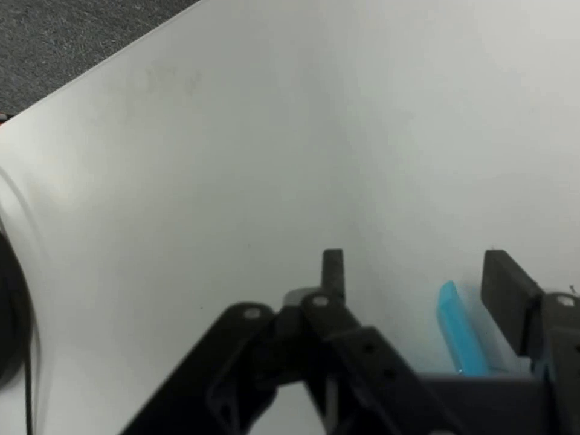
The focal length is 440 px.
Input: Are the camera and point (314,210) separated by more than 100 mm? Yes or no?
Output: yes
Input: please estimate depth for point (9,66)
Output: roughly 128.1 cm
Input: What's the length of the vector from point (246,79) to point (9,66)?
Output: roughly 131.4 cm
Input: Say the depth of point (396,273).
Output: roughly 23.3 cm
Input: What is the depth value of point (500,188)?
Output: roughly 20.7 cm
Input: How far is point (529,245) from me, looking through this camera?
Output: roughly 20.6 cm
